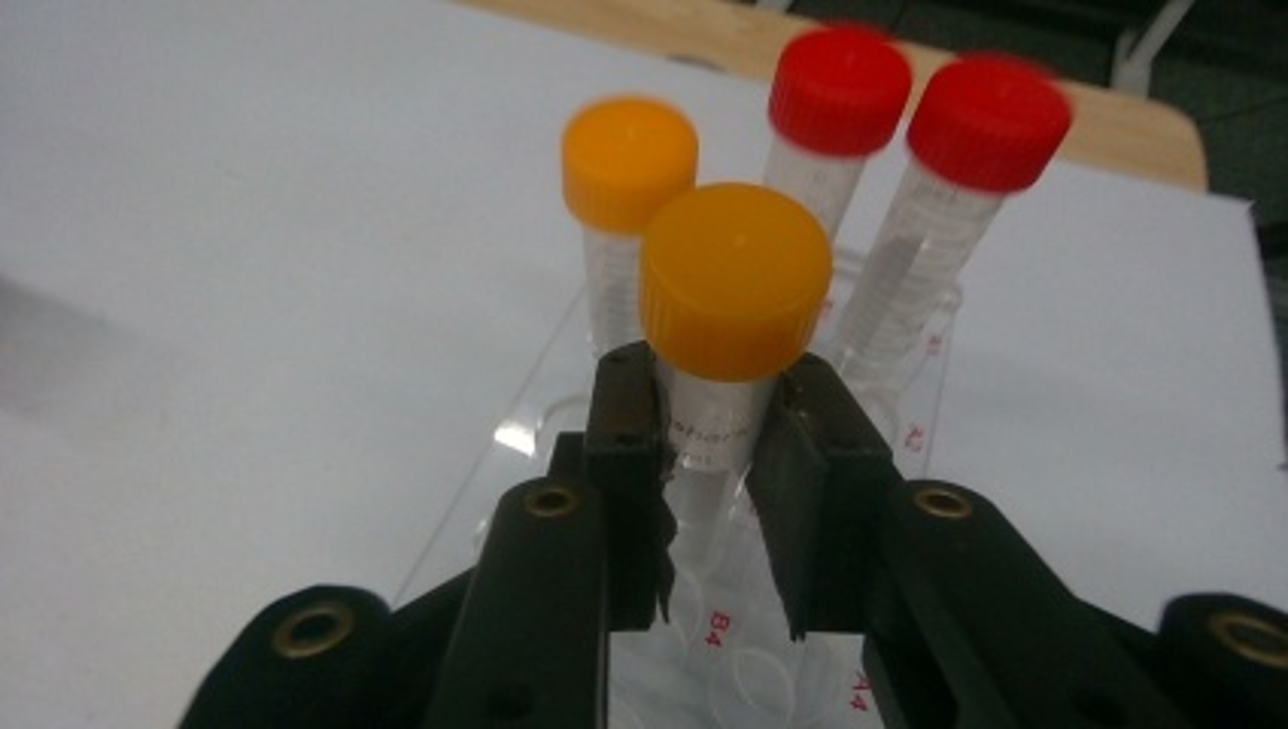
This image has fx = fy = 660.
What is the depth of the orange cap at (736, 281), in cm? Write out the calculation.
True size ≈ 1.8 cm
Opposite edges: (736, 183), (736, 381)
Apparent size = 381 − 183 = 198 px
Depth = focal length × true size ÷ apparent size = 660 × 1.8 ÷ 198 = 6.0 cm
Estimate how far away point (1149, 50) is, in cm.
127.4
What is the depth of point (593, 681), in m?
0.05
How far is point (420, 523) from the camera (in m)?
0.19
